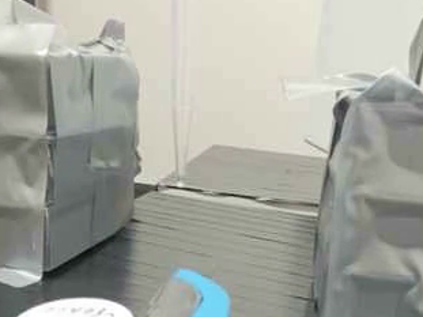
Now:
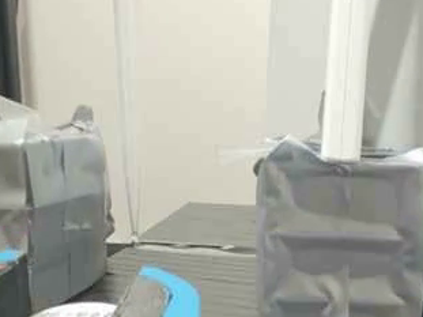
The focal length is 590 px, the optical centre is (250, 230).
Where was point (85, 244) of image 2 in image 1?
[111, 185]
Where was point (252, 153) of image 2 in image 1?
[326, 89]
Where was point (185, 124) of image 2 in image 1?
[211, 58]
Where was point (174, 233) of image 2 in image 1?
[202, 177]
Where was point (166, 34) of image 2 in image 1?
out of view
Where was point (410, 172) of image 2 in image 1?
out of view
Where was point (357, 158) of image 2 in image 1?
out of view
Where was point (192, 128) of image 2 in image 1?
[218, 63]
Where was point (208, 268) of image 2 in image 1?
[246, 222]
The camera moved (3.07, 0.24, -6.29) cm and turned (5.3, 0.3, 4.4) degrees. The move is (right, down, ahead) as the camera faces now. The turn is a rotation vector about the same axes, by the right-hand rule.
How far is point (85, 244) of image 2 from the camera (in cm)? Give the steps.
In image 1: (111, 185)
Lens distortion: small
With the camera's turn undone = (111, 185) rotated by (-5.3, -0.3, -4.4) degrees = (107, 250)
Shift in x = 107 - 85 = 22 px
Pixels from centre = 107 - 250 = -143 px
Depth = (focal length * move right - pixels from centre * move ahead) / shift = (590 * 3.07 - (-143) * (-6.29)) / 22 = (1811.3 - 899.47) / 22 = 911.83 / 22 = 41.4 cm
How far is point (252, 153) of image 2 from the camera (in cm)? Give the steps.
In image 1: (326, 89)
Lens distortion: small
With the camera's turn undone = (326, 89) rotated by (-5.3, -0.3, -4.4) degrees = (313, 140)
Shift in x = 313 - 252 = 61 px
Pixels from centre = 313 - 250 = 63 px
Depth = (focal length * move right - pixels from centre * move ahead) / shift = (590 * 3.07 - 63 * (-6.29)) / 61 = (1811.3 - (-396.27)) / 61 = 2207.57 / 61 = 36.2 cm
